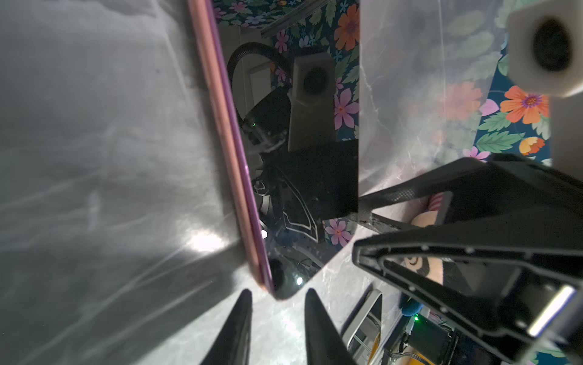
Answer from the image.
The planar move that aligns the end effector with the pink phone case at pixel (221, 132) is 0.8 inches to the left and 2.8 inches up.
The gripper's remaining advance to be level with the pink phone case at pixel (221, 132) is 0.6 inches.
